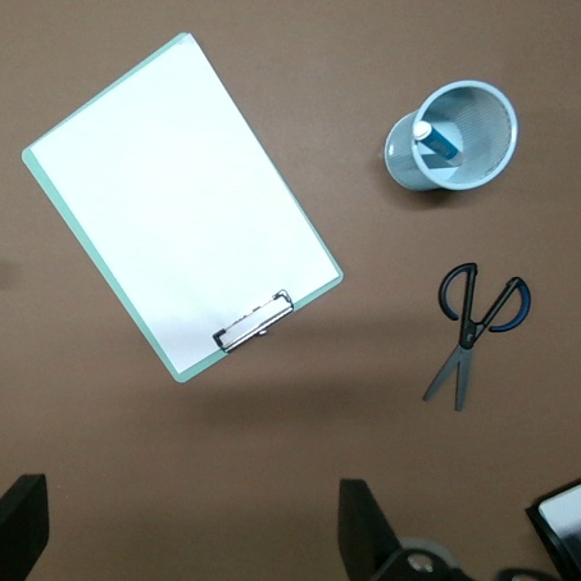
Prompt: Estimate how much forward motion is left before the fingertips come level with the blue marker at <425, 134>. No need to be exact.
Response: 26 cm

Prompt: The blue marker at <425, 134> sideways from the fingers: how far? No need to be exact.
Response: Right: 17 cm

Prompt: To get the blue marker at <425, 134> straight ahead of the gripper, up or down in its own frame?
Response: Up

